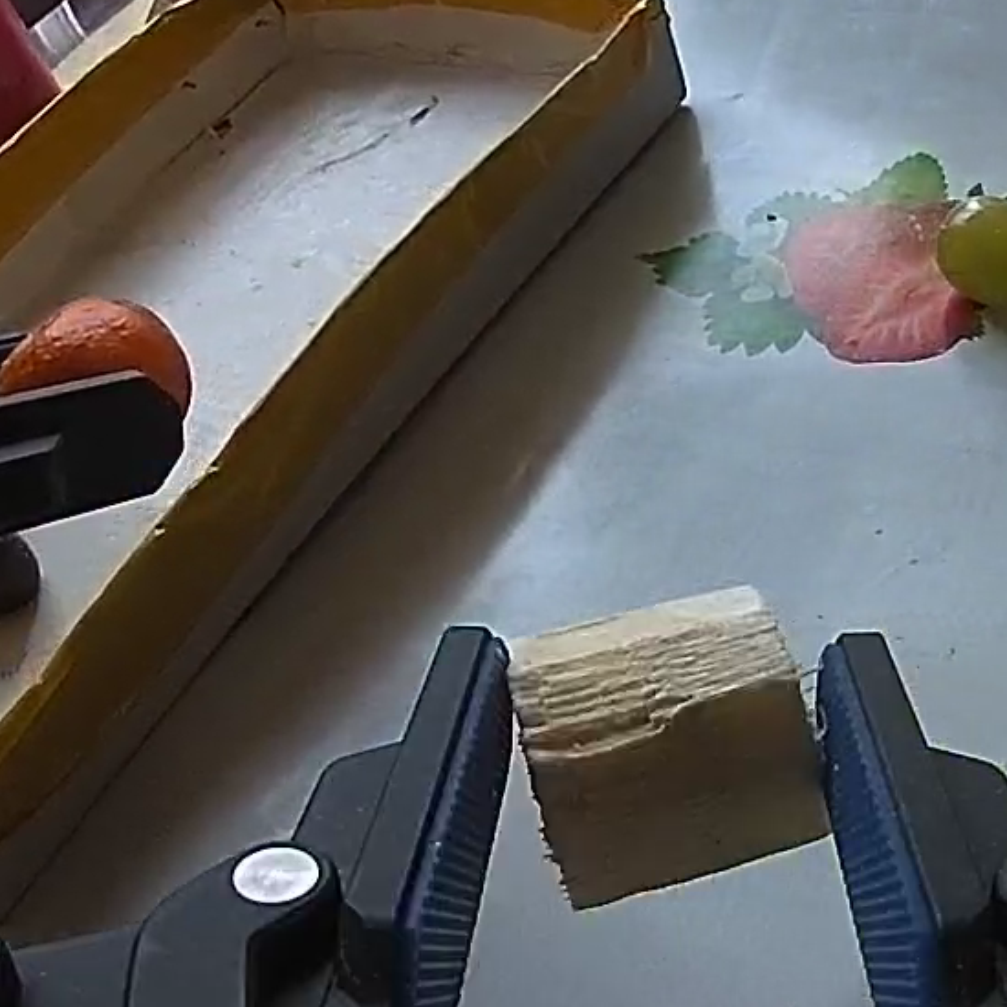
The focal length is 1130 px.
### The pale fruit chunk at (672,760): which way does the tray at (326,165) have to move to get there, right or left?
right

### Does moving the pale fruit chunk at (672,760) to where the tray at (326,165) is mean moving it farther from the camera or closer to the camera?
farther

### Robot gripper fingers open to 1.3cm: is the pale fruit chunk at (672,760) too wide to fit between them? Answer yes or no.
Yes

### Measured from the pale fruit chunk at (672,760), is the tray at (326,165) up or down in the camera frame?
up

